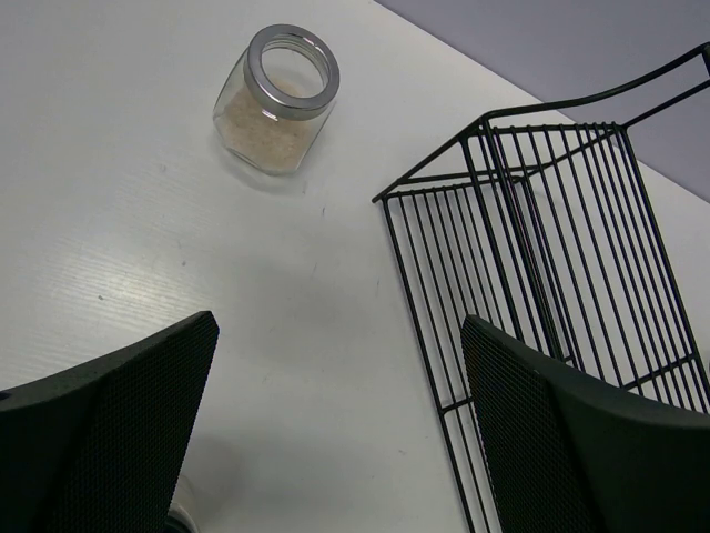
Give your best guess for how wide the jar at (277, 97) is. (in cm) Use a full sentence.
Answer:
The span of the jar at (277, 97) from edge to edge is 7.3 centimetres.
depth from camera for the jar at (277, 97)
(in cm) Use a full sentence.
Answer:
Looking through the camera, the jar at (277, 97) is about 29.5 centimetres away.
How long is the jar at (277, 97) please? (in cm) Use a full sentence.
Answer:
End to end, the jar at (277, 97) spans about 10.9 centimetres.
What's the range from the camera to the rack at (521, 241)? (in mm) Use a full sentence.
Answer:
The rack at (521, 241) has a depth from the camera of 276 millimetres.
